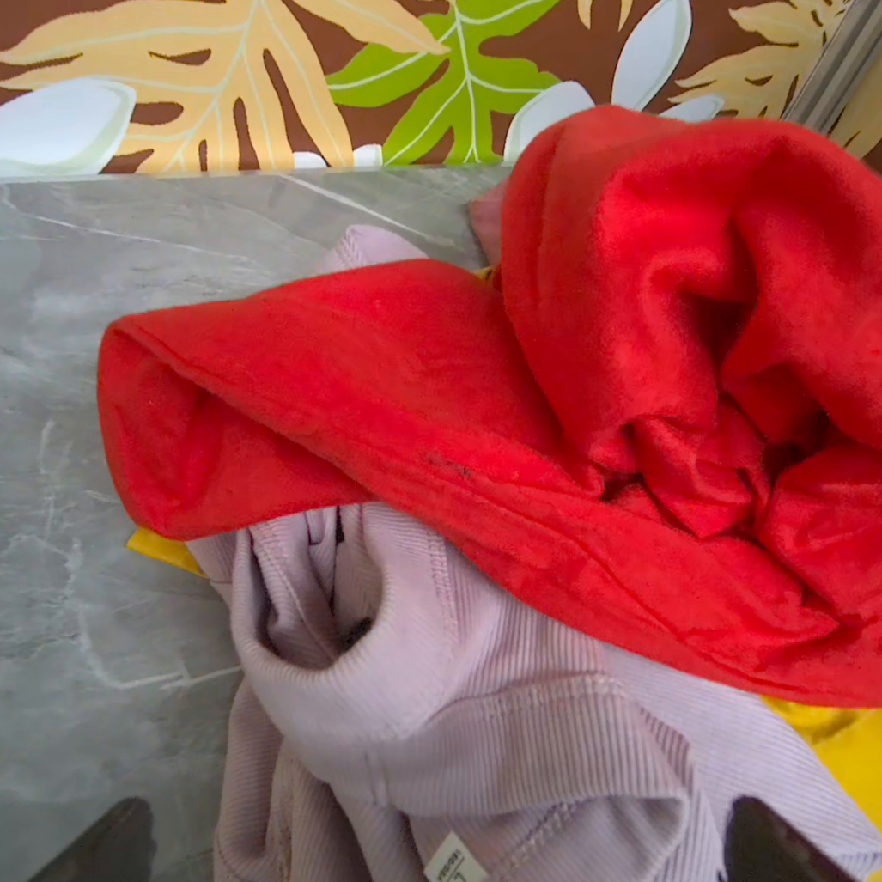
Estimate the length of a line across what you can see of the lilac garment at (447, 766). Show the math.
True span ≈ 17.2 cm
Endpoints: (226, 766), (824, 766)
Span in pixels = 824 − 226 = 598 px
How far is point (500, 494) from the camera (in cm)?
14.0
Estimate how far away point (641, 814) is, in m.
0.131
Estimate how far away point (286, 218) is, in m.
0.357
